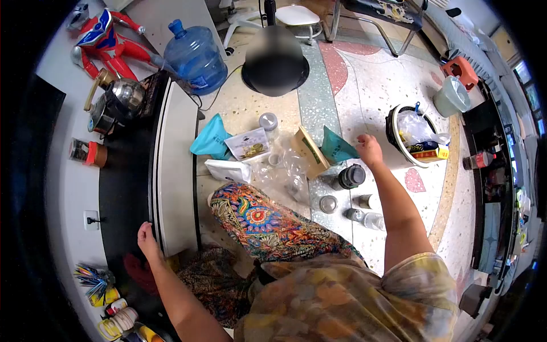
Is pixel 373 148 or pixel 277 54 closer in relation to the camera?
pixel 373 148

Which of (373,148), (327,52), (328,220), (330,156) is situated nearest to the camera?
(373,148)

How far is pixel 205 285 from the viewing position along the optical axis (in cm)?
37.4

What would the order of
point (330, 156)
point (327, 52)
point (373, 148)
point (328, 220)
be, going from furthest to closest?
point (327, 52)
point (328, 220)
point (330, 156)
point (373, 148)

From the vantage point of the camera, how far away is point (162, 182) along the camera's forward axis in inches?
18.15

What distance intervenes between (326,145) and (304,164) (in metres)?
0.123

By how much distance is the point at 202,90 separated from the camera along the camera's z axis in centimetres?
84.3

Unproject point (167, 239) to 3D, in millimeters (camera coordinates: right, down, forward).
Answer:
(-360, 192, 435)

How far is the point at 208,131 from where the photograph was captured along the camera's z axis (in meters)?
0.596

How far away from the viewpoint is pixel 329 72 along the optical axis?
2.886ft

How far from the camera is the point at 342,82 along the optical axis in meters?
0.866

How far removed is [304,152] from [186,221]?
537 millimetres

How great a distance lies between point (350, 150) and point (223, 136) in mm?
490

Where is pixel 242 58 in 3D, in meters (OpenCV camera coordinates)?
(-0.255, -0.756, 0.903)

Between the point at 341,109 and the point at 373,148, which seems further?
the point at 341,109

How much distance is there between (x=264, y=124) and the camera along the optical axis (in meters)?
0.687

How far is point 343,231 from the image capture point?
0.764m

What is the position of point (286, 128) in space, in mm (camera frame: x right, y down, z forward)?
(18, -237, 827)

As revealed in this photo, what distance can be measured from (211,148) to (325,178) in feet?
1.675

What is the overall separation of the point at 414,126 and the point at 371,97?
19.08 inches

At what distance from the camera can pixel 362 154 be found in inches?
17.36

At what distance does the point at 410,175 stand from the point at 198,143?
1035 mm
